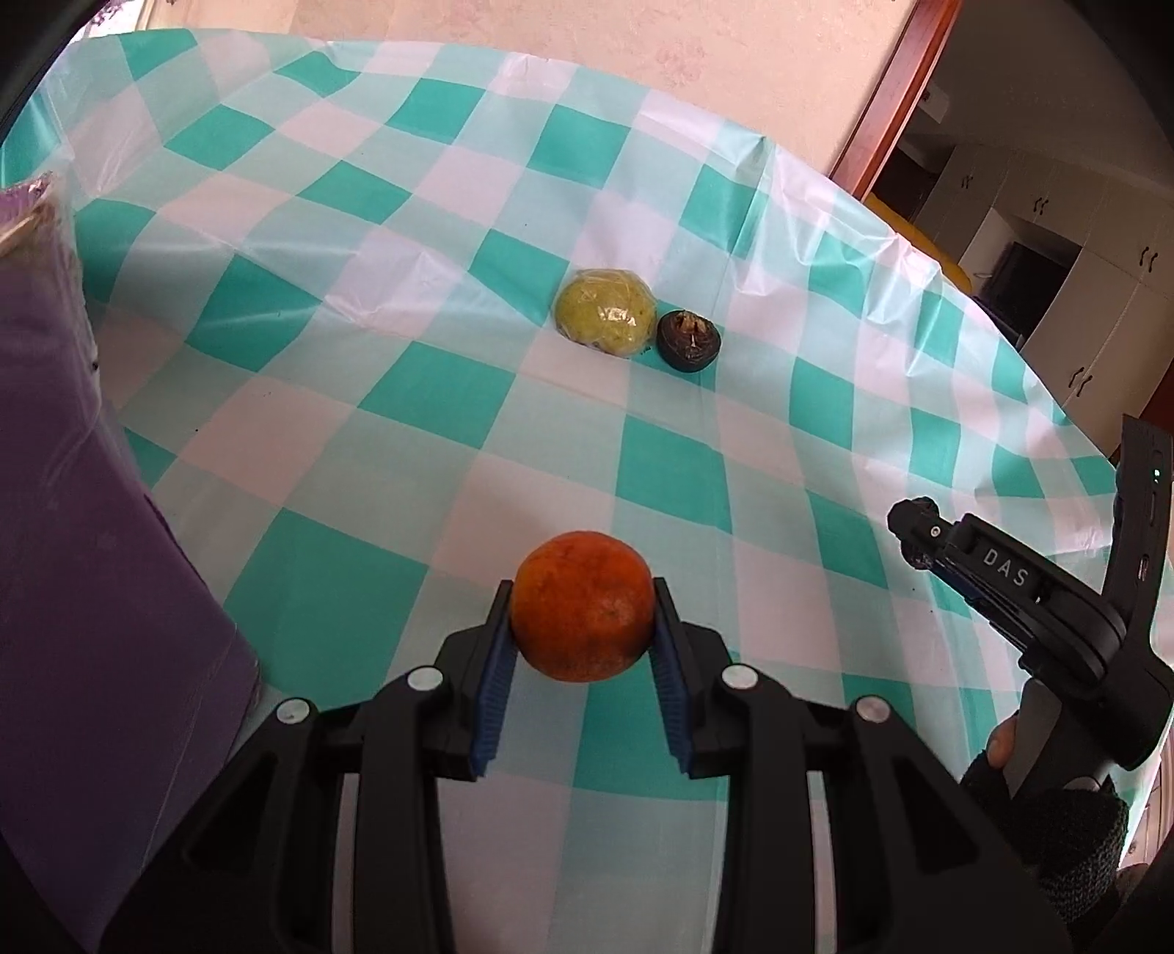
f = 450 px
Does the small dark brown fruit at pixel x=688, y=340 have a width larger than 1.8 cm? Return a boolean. True
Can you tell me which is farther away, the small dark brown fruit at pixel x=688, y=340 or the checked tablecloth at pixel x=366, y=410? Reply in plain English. The small dark brown fruit is deeper.
